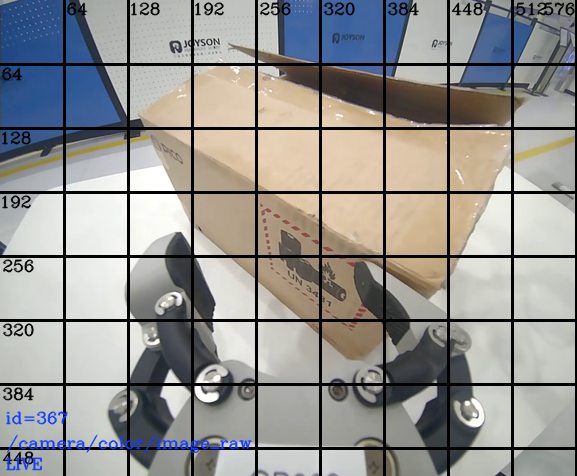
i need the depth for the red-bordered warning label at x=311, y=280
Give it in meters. From where the picture was taken, the red-bordered warning label at x=311, y=280 is about 0.17 m away.
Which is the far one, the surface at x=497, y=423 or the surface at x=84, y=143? When the surface at x=497, y=423 and the surface at x=84, y=143 are compared by camera distance, the farther is the surface at x=84, y=143.
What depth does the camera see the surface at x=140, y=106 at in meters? From the viewpoint of this photo, the surface at x=140, y=106 is 1.81 m away.
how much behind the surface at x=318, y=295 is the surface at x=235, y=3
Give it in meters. With the surface at x=318, y=295 set to zero depth, the surface at x=235, y=3 sits at 1.38 m.
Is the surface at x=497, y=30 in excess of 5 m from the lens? nope
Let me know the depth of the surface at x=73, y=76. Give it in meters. Looking through the camera, the surface at x=73, y=76 is about 1.48 m away.
